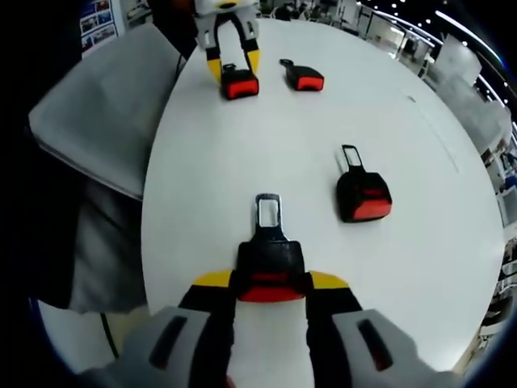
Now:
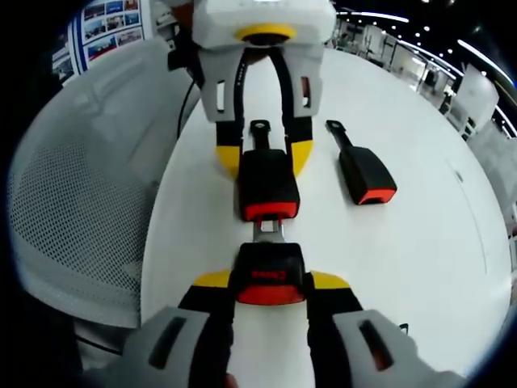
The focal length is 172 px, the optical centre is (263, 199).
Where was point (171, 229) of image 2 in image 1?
[178, 114]
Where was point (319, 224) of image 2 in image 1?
[271, 97]
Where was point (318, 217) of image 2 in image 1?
[271, 95]
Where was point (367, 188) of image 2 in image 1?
[299, 76]
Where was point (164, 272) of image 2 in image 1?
[172, 133]
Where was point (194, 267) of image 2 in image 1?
[193, 124]
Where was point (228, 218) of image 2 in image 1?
[214, 101]
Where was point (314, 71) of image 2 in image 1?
[256, 24]
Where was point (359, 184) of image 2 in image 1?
[295, 77]
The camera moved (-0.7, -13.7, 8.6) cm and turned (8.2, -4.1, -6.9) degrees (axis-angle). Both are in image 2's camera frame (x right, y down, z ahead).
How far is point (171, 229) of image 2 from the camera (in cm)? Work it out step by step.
Match in image 1: (178, 114)
Lens distortion: too large to triangulate
Depth ≈ 14.7 cm
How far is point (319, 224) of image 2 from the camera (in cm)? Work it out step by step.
Match in image 1: (271, 97)
Lens distortion: too large to triangulate
Depth ≈ 15.1 cm
